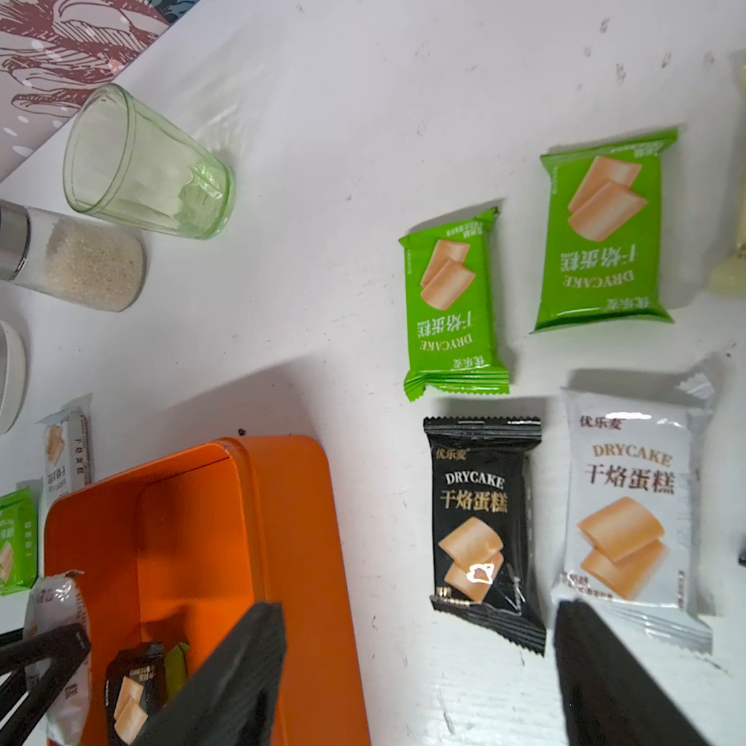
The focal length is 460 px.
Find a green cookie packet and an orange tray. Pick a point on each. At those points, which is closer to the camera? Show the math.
Green cookie packet: at (605, 181), depth ≈ 18.7 cm
Orange tray: at (206, 533), depth ≈ 29.8 cm
Comparison: 18.7 < 29.8
Closer: green cookie packet
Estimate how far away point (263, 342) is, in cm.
29.5
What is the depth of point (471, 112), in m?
0.239
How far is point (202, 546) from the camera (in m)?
0.298
